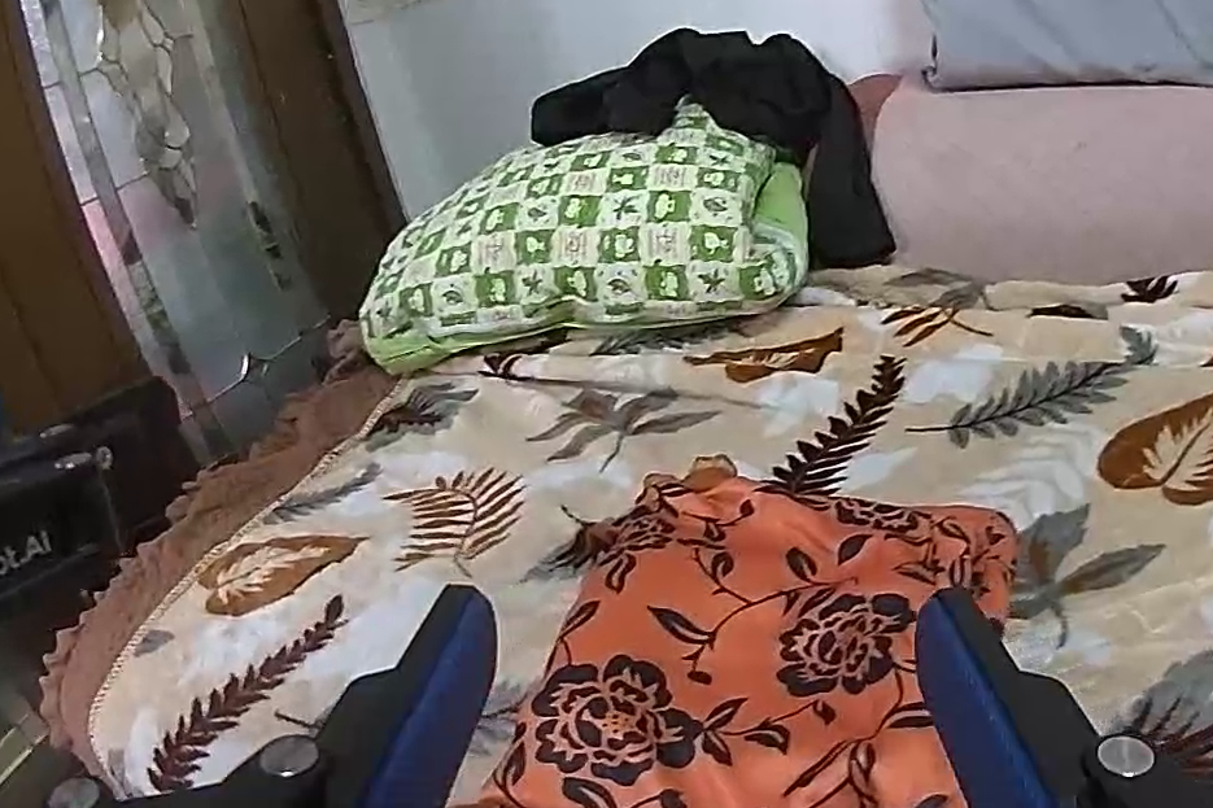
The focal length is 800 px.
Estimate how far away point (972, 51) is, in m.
0.818
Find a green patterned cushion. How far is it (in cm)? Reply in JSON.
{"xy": [672, 227], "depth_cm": 77.5}
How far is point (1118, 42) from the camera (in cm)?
73.1
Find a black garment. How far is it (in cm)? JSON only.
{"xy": [766, 92], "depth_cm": 85.8}
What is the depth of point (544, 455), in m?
0.698
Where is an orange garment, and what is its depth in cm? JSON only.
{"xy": [723, 719], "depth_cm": 35.1}
